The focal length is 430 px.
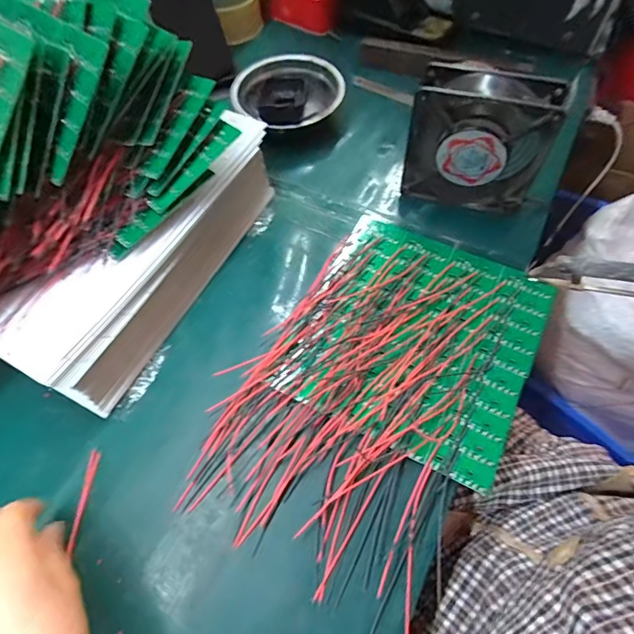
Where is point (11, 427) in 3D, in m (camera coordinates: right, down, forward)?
(-0.248, 0.090, 0.346)

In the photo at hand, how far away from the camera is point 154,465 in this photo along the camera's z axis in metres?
0.327

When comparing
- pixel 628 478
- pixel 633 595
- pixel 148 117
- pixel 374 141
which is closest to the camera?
pixel 633 595

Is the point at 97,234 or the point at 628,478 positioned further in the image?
the point at 628,478

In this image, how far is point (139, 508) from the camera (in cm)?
31.3

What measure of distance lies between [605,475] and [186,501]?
364 mm

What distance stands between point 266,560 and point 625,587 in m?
0.210

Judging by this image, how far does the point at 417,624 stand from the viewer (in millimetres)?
343

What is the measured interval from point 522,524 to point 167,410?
0.321m

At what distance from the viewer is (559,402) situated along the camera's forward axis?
2.778 feet

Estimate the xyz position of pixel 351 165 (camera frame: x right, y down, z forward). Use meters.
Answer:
(0.038, -0.170, 0.479)

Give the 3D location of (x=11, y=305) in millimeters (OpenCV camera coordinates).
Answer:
(-234, -9, 326)

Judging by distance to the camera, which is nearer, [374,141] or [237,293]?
[237,293]

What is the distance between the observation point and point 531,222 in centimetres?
45.7

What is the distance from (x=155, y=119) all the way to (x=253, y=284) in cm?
15.9

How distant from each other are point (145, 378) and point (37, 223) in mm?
144

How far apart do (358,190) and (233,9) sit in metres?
0.313

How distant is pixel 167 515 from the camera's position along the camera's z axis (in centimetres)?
31.1

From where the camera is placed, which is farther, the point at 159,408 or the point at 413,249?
the point at 413,249

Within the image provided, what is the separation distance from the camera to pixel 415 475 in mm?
316

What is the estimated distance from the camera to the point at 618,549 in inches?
9.58

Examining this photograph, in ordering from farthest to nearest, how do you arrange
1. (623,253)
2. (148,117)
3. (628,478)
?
(623,253), (628,478), (148,117)

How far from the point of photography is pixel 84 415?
0.349 meters
